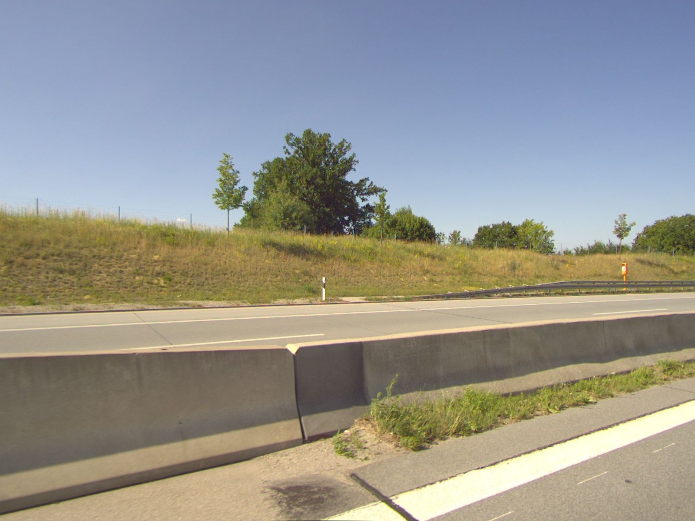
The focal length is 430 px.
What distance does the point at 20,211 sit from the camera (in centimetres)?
2103

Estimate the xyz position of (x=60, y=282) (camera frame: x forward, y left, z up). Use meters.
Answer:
(16.46, 11.48, -0.84)

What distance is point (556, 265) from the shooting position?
38.1 m

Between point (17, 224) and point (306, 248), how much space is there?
15.0 metres

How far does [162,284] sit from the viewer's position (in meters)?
18.6

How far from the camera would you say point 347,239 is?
104 feet

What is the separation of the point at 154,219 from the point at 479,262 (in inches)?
913

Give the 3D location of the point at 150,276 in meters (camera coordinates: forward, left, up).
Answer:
(18.75, 8.84, -0.68)

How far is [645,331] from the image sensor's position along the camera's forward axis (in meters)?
7.19

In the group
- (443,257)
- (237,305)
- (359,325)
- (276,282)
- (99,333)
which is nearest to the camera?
(99,333)

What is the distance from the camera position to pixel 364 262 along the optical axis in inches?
1061

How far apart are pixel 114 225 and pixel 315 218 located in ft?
153

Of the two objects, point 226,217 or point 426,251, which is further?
point 426,251

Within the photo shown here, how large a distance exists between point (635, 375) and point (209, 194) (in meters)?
23.6

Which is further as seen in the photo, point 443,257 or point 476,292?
point 443,257

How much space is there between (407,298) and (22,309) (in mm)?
15492

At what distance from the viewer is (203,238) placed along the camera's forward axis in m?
23.8

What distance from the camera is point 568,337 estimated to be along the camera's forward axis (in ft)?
20.2

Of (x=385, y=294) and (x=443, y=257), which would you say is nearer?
(x=385, y=294)

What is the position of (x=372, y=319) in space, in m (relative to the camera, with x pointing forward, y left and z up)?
(12.80, -0.71, -1.68)

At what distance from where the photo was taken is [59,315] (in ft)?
38.3

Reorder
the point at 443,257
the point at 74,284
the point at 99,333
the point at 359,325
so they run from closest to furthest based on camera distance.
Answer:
the point at 99,333 → the point at 359,325 → the point at 74,284 → the point at 443,257

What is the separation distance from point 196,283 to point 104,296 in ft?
13.4
